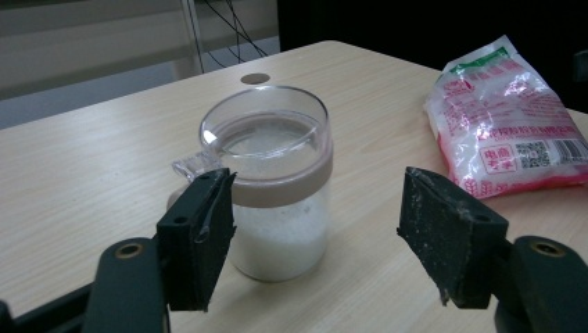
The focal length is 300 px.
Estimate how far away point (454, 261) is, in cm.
7.5
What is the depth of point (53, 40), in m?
1.272
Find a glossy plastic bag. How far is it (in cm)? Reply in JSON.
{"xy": [513, 146], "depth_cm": 25.0}
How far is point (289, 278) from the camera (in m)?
0.208
